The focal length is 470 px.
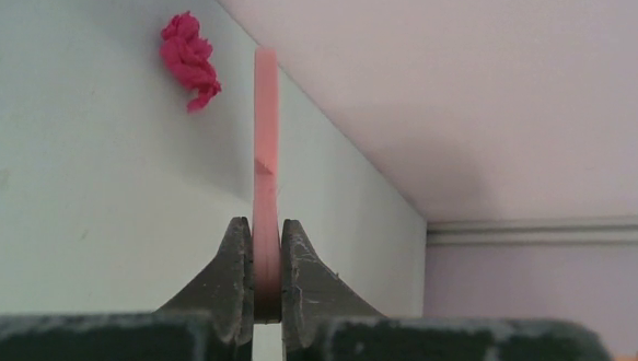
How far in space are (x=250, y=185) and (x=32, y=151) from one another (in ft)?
0.53

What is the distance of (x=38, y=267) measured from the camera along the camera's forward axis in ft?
0.66

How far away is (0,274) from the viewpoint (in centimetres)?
18.6

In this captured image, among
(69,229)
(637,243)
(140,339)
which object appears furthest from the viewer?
(637,243)

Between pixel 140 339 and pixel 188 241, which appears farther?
pixel 188 241

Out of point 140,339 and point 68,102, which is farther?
point 68,102

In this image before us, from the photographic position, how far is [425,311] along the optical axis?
690 millimetres

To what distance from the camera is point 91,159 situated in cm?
22.8

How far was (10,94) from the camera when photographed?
0.639 ft

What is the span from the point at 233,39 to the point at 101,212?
0.549ft

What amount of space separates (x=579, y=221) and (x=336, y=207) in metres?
0.37

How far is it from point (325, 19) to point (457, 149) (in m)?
0.23

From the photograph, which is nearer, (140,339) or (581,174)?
(140,339)

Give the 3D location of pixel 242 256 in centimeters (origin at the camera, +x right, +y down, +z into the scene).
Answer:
(-1.8, 1.7, 10.6)

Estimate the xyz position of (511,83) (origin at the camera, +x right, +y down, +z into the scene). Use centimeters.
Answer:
(15.3, -7.8, 38.9)

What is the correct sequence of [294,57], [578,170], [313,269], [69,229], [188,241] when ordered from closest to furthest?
[313,269], [69,229], [188,241], [294,57], [578,170]

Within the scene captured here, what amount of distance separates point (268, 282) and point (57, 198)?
0.530 ft

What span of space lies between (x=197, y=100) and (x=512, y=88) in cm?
25.7

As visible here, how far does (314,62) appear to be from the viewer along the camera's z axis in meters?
0.39

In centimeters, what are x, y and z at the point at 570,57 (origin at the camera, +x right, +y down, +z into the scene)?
(18.1, -8.9, 35.4)

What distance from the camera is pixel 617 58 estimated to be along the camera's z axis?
1.153ft

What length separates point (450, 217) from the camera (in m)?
0.69

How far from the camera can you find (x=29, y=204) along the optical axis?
19.8 centimetres
